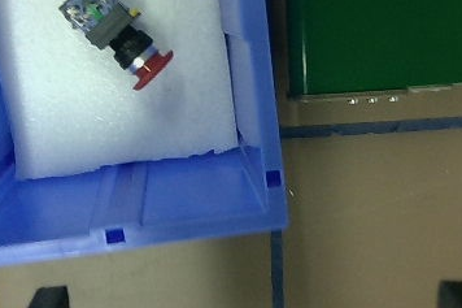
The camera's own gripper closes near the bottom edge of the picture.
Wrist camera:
The TCP must translate sideways to align with the white foam, by 4.2 inches to the left.
Along where the gripper points, the separation between its tips and the white foam is 11.2 inches.
